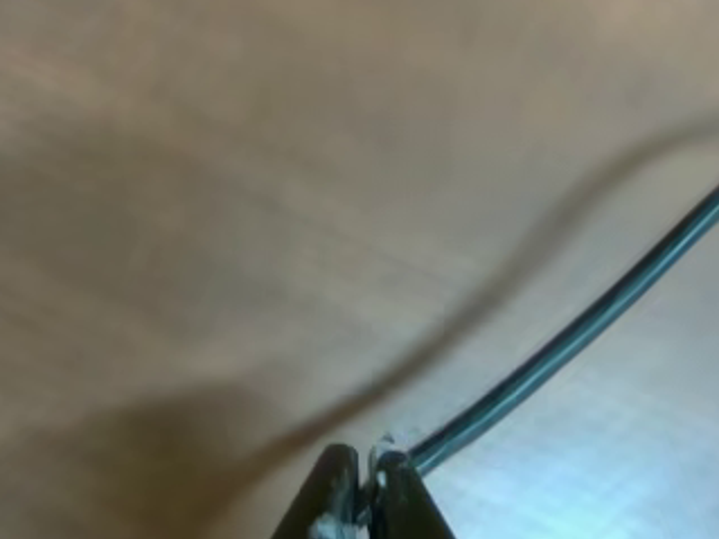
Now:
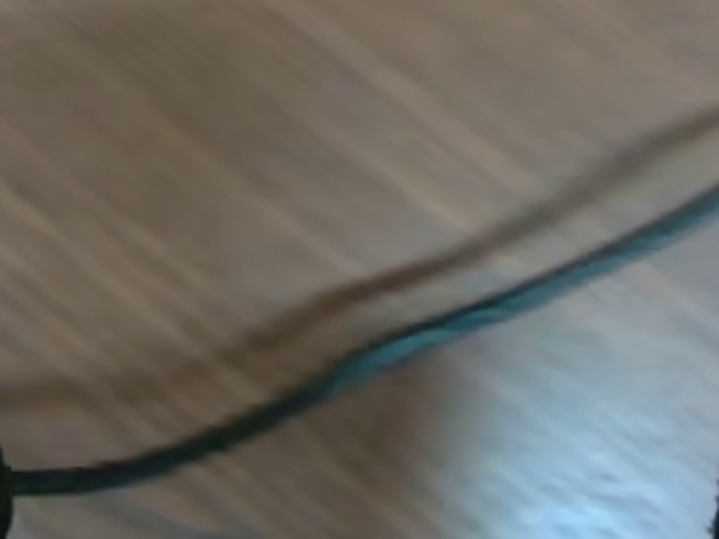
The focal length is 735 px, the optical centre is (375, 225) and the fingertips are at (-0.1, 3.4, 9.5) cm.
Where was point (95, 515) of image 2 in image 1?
out of view
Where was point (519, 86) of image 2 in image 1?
[435, 172]
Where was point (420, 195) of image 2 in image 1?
[358, 307]
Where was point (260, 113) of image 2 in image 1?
[166, 259]
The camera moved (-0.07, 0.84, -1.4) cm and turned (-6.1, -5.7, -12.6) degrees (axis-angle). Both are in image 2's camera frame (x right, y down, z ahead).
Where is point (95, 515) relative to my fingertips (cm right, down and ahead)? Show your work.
In image 1: out of view, so can't triangulate
Depth by eye ≈ 14.6 cm
Right of the camera = (x - centre x) × depth / focal length = (95 - 375) × 14.6 / 735 = -5.6 cm
Down from the camera = (y - centre y) × depth / focal length = (515 - 225) × 14.6 / 735 = 5.8 cm
Offset = (right, down, depth) - fingertips = (-5.6, 5.8, 14.6) - (-0.1, 3.4, 9.5) = (-5.5, 2.4, 5.1) cm
Between the fingers? no
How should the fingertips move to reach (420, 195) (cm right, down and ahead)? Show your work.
In image 1: (358, 307)
Lens distortion: small
With the camera's turn undone = (358, 307) rotated by (6.1, 5.7, 12.6) degrees = (422, 231)
Parallax in y = 231 - 195 = 36 px
Pixels from centre = 231 - 225 = 6 px
Depth = (focal length × move down - pixels from centre × move ahead) / parallax = (735 × 0.84 - 6 × (-1.4)) / 36 = (617.4 - (-8.4)) / 36 = 625.8 / 36 = 17.4 cm
Right of the camera = (x - centre x) × depth / focal length = (420 - 375) × 17.4 / 735 = 1.1 cm
Down from the camera = (y - centre y) × depth / focal length = (195 - 225) × 17.4 / 735 = -0.7 cm
Offset = (right, down, depth) - fingertips = (1.1, -0.7, 17.4) - (-0.1, 3.4, 9.5) = (1.2, -4.1, 7.9) cm
Between the fingers? no
